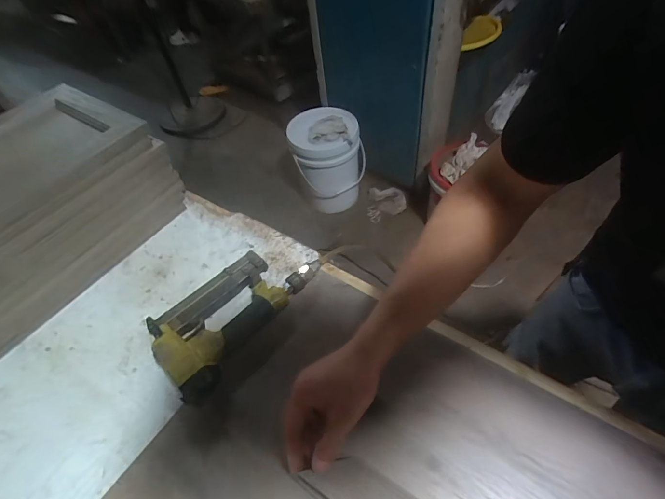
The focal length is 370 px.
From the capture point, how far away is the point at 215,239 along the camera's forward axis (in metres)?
0.643

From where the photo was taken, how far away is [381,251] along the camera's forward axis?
1.768m

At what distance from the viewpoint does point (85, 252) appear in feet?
1.924

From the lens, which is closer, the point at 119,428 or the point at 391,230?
the point at 119,428

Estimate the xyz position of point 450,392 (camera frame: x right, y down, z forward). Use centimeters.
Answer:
(14.2, 17.1, 43.2)

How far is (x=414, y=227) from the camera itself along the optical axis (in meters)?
1.801

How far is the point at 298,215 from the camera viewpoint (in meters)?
1.777

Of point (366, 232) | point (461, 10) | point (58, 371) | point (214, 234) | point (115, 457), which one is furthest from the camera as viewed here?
point (366, 232)

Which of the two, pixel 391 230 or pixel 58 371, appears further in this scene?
pixel 391 230

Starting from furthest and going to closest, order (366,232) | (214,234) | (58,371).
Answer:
(366,232) → (214,234) → (58,371)

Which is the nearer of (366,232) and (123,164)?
(123,164)

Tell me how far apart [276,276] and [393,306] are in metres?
0.242

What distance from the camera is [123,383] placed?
50.3 centimetres

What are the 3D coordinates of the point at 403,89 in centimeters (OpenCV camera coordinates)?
(31.9, -70.5, 161.4)

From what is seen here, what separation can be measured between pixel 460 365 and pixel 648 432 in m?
0.210

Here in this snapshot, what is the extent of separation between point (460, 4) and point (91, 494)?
155.8 cm

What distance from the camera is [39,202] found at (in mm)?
508

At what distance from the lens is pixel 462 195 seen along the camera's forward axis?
37.0cm

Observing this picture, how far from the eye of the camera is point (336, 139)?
160.0cm

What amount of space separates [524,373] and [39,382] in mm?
635

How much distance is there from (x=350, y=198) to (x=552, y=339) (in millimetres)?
1305

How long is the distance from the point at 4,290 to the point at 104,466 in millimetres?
272

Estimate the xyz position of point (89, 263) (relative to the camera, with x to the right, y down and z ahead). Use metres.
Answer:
(-0.377, 0.023, 0.597)
